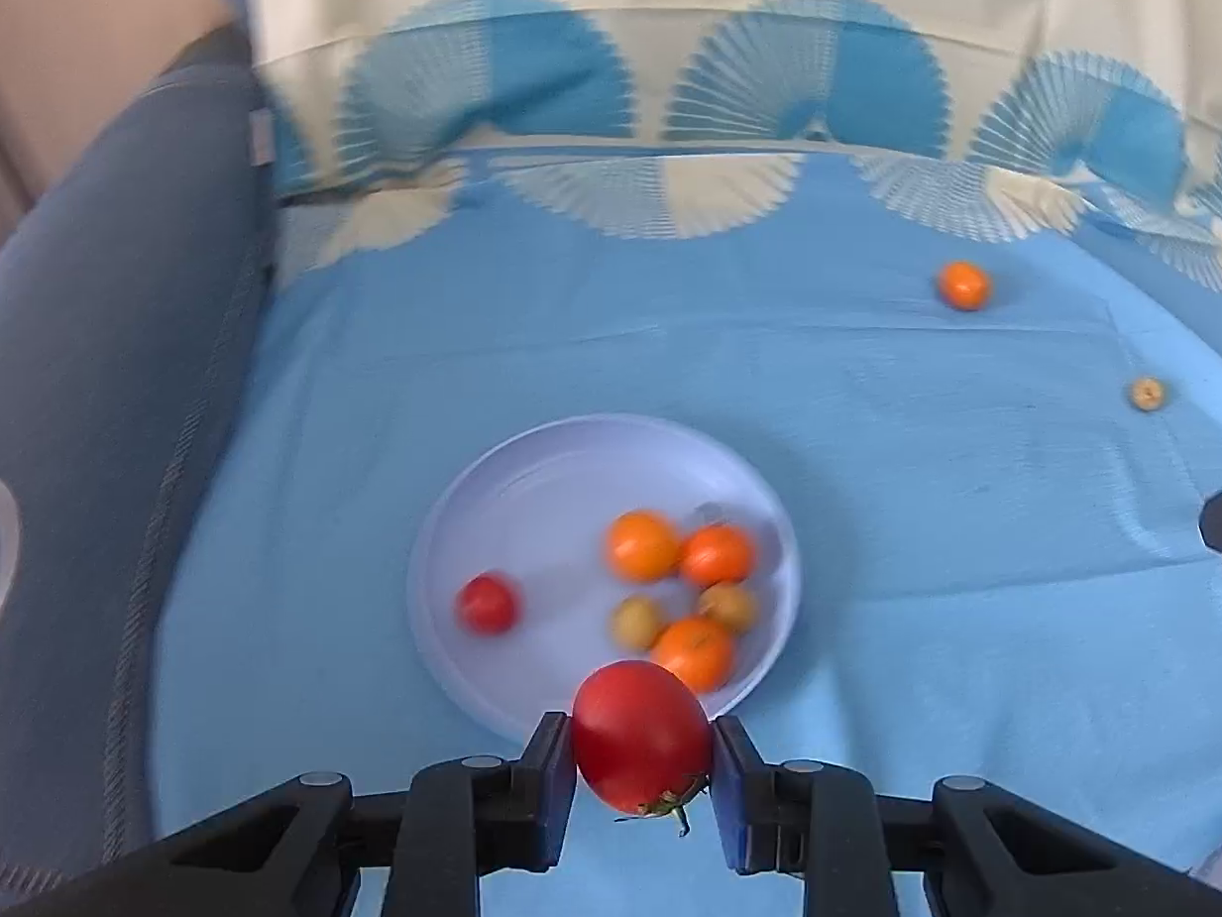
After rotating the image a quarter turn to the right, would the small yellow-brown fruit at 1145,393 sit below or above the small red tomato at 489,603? Below
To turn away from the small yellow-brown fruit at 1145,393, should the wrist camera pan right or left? Left
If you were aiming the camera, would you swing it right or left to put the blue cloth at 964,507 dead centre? Right
